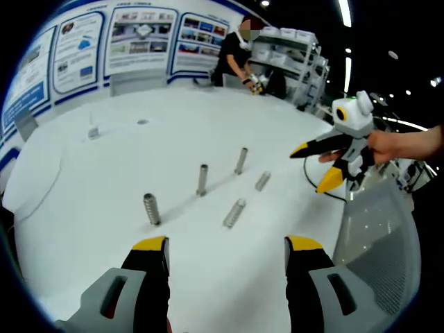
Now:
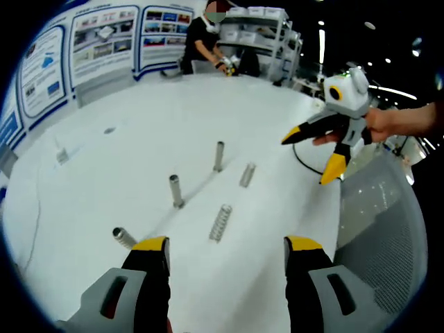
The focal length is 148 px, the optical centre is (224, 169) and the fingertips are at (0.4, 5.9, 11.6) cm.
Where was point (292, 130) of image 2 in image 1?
[301, 145]
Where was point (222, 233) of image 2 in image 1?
[235, 221]
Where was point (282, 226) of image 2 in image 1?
[286, 229]
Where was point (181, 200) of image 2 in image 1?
[203, 190]
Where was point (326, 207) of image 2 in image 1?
[327, 218]
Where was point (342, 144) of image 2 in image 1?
[341, 160]
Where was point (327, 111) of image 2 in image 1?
[334, 131]
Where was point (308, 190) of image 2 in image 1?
[311, 202]
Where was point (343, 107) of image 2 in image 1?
[346, 127]
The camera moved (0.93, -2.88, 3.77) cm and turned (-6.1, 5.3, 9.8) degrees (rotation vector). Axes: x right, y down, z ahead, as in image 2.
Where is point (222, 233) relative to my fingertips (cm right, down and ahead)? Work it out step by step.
Match in image 1: (235, 221)
Lens distortion: small
With the camera's turn undone = (235, 221) rotated by (6.1, -5.3, -9.8) degrees = (228, 202)
Disparity in y = 202 − 233 = -31 px
Pixels from centre = 202 − 169 = 33 px
Depth = (focal length × move down − pixels from centre × move ahead) ÷ disparity = (148 × (-2.88) − 33 × 3.77) ÷ (-31) = (-426.24 − 124.41) ÷ (-31) = -550.65 ÷ (-31) = 17.8 cm
Right of the camera ≈ -0.3 cm
Down from the camera ≈ 8.1 cm
From the fingertips = (right, down, depth) − fingertips = (-0.3, 8.1, 17.8) − (0.4, 5.9, 11.6) = (-0.7, 2.2, 6.2) cm
Between the fingers? no
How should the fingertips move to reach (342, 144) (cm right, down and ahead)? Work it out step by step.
Match in image 1: (341, 160)
Lens distortion: too large to triangulate
Estimated depth ≈ 15.4 cm
Right of the camera ≈ 16.3 cm
Down from the camera ≈ -3.5 cm
From the fingertips = (right, down, depth) − fingertips = (16.3, -3.5, 15.4) − (0.4, 5.9, 11.6) = (15.9, -9.4, 3.8) cm
Between the fingers? no
